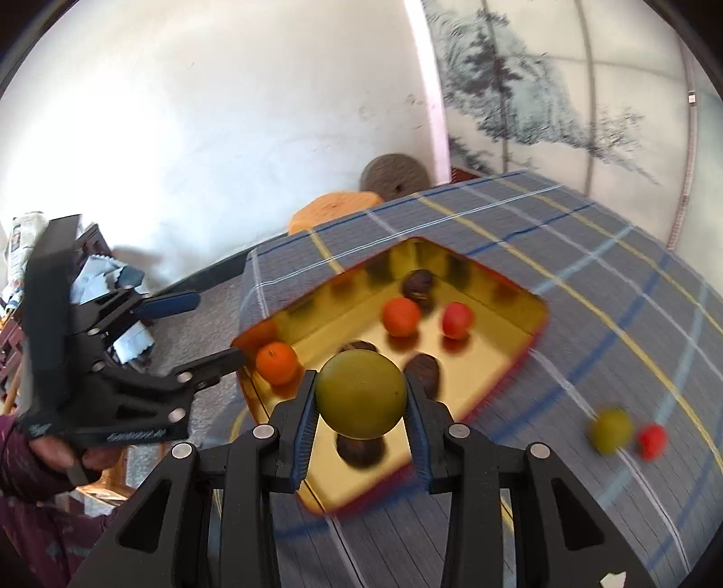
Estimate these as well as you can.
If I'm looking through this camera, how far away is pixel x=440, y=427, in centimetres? Around 7.6 centimetres.
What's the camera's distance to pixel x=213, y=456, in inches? Around 2.5 inches.
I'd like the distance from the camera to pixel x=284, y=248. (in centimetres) Around 45.1 centimetres.
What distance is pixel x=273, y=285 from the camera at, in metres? Around 0.375 metres.
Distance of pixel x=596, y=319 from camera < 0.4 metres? Yes.
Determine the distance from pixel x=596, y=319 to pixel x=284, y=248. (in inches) Around 18.2 inches.
